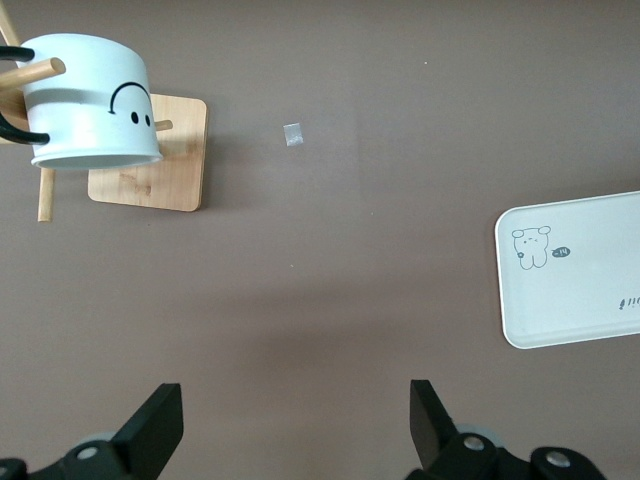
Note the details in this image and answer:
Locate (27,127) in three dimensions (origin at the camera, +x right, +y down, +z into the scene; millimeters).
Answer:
(-230, -91, 298)

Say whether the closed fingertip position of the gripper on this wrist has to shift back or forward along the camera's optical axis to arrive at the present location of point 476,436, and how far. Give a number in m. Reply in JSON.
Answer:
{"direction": "back", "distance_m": 0.058}

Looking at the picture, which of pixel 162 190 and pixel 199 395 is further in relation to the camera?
pixel 199 395

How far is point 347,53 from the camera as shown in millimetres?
551

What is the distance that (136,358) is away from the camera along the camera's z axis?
0.584 metres

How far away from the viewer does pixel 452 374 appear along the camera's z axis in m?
0.599

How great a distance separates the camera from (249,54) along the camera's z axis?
1.798ft

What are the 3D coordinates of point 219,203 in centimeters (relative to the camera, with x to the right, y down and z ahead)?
(-15.2, -6.0, 56.7)

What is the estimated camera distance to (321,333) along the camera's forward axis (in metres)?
0.588

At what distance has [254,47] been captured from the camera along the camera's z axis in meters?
0.547

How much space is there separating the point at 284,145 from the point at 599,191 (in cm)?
47.7

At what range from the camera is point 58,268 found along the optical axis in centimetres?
57.0

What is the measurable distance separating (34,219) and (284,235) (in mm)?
367

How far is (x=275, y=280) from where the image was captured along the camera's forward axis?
0.579 meters

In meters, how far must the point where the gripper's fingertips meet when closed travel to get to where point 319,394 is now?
0.463

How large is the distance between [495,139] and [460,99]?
78 millimetres

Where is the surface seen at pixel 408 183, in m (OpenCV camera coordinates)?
(0.126, -0.090, 0.571)

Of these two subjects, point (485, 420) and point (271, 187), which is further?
point (485, 420)

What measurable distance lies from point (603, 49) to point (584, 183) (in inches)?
7.60

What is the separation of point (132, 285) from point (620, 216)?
2.429 feet

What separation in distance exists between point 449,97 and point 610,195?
285 mm

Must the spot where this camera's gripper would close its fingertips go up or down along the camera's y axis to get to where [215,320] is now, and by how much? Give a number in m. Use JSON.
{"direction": "down", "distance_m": 0.052}

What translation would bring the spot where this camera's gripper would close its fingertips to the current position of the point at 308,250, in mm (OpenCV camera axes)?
(-11, -53, 412)

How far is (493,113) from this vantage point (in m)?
0.564
